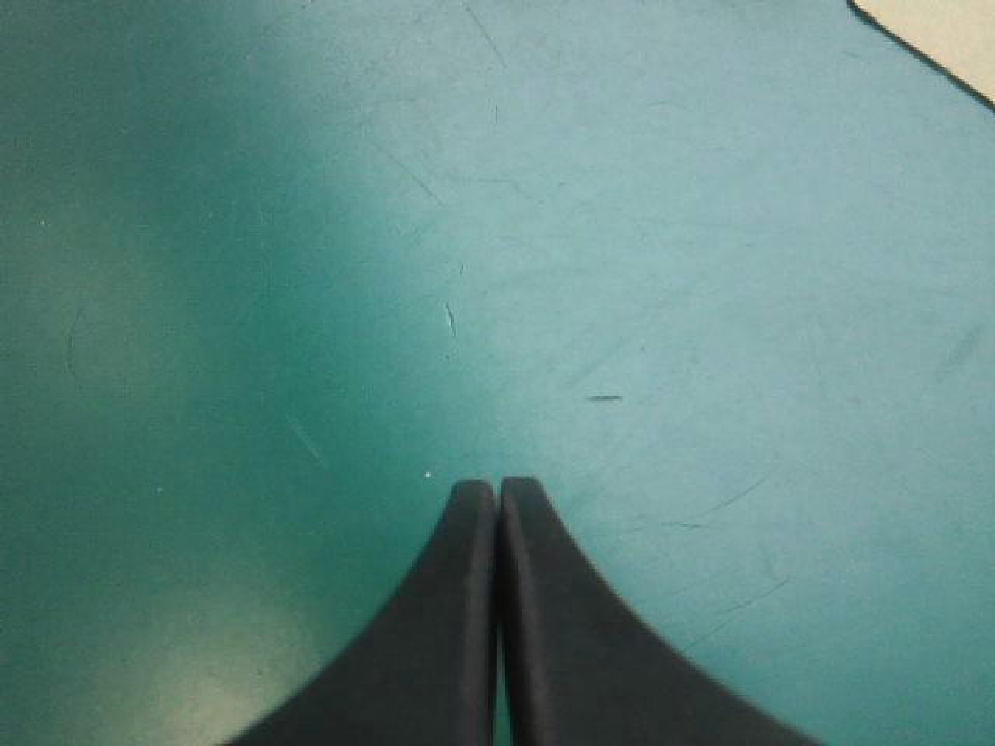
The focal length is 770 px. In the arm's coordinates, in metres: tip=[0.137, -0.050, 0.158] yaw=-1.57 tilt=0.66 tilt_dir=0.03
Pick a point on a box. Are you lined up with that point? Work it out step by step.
Box: pixel (941, 30)
Going straight down, the gripper lands at: (508, 548)
Error right in the image ≈ 0.140 m
Error up in the image ≈ 0.152 m
Image right, in the arm's axes = (cos(yaw), sin(yaw)) = (cos(-1.57), sin(-1.57)) = (0.001, -1.000)
Image up, in the arm's axes = (-sin(yaw), cos(yaw)) = (1.000, 0.001)
Move = error right × image right + error up × image up = 0.140 × (0.001, -1.000) + 0.152 × (1.000, 0.001) = (0.152, -0.140) m
Goal = tip + move = (0.137, -0.050) + (0.152, -0.140) = (0.289, -0.190) m
Length of the move = √(0.152² + (-0.140)²) = 0.207 m
Lined up (within 0.02 m)? 0.207 ≥ 0.02, so no
